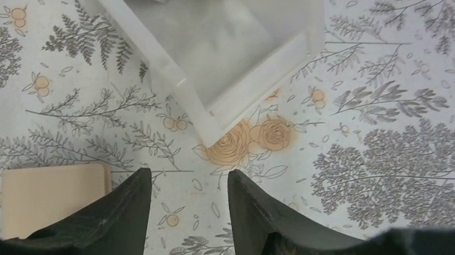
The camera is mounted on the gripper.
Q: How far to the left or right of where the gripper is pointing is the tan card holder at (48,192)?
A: Left: 101 millimeters.
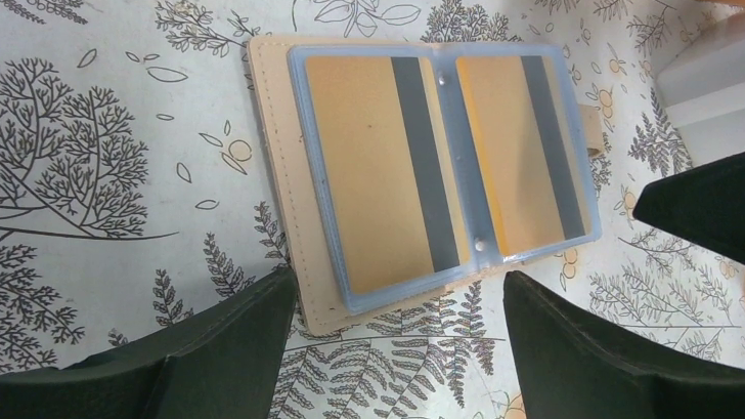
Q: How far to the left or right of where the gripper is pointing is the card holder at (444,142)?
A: Right: 17 millimeters.
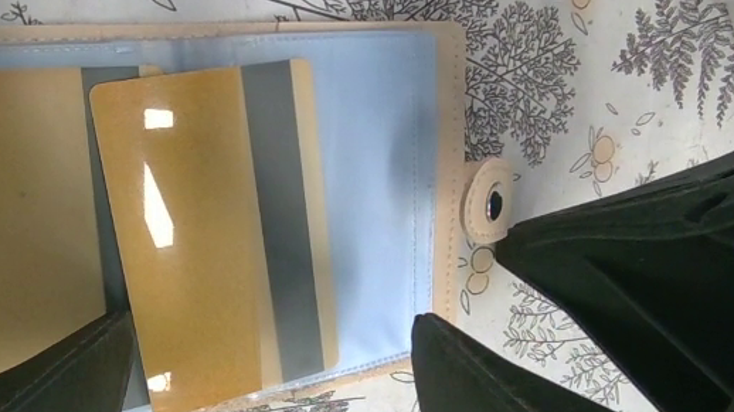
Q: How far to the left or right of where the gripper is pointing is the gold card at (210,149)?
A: Left: 16 millimeters.
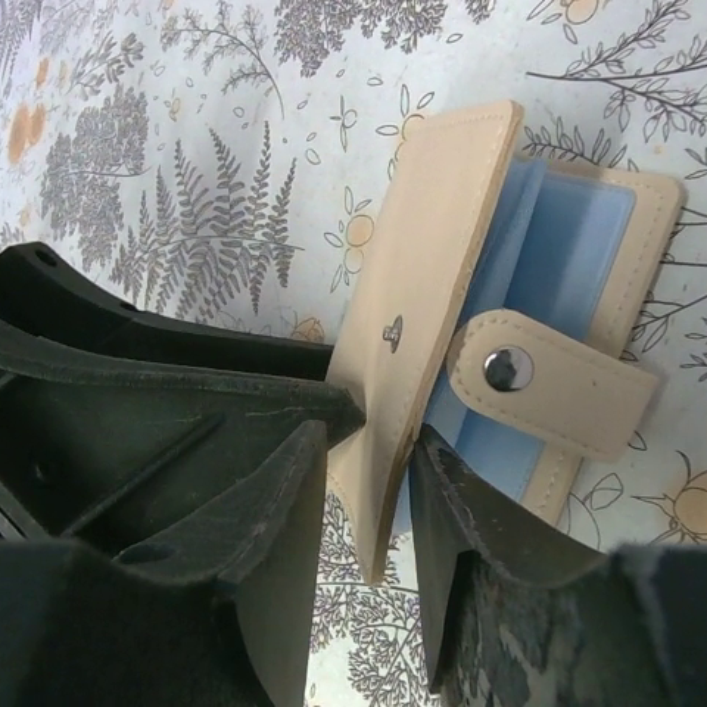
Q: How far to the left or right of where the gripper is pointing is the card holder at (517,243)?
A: Right: 37 millimeters.
